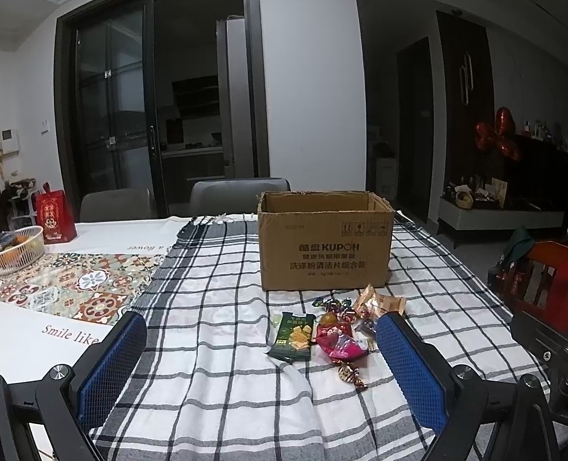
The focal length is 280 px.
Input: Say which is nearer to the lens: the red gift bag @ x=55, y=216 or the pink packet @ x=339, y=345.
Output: The pink packet
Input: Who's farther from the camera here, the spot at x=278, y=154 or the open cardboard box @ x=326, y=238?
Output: The spot at x=278, y=154
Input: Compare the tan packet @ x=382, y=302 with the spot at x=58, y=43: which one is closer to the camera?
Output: The tan packet @ x=382, y=302
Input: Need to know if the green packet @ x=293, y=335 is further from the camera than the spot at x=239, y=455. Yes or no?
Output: Yes
